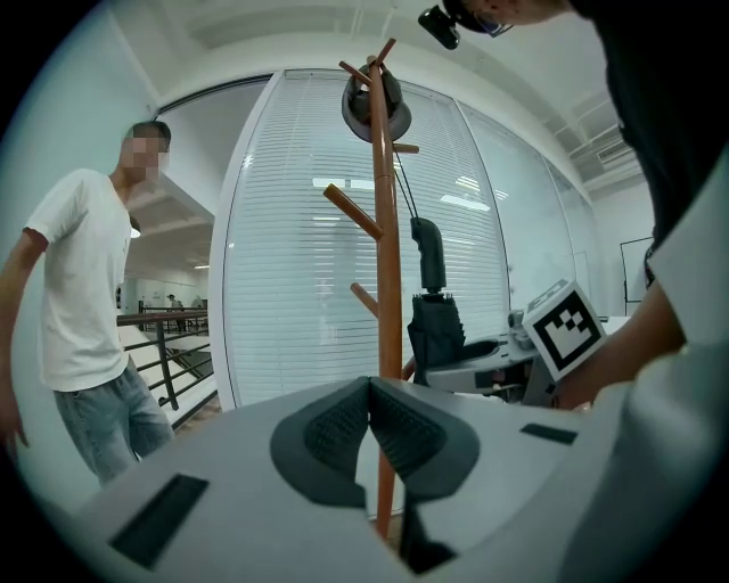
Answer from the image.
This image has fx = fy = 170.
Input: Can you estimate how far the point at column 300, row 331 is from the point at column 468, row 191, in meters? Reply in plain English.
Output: The point at column 468, row 191 and the point at column 300, row 331 sit about 0.862 meters from each other.
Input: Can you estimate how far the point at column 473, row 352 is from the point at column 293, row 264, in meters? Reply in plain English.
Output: The point at column 293, row 264 and the point at column 473, row 352 sit about 0.488 meters from each other.
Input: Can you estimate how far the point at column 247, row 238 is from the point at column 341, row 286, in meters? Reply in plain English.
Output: The point at column 341, row 286 and the point at column 247, row 238 sit about 0.332 meters from each other.
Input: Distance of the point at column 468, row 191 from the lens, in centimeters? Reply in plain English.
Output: In this image, the depth of the point at column 468, row 191 is roughly 62.3 centimeters.
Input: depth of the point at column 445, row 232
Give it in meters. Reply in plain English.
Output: Relative to the camera, the point at column 445, row 232 sits at a depth of 0.585 meters.
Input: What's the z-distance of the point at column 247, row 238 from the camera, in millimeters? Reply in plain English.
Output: The range from the camera to the point at column 247, row 238 is 461 millimeters.
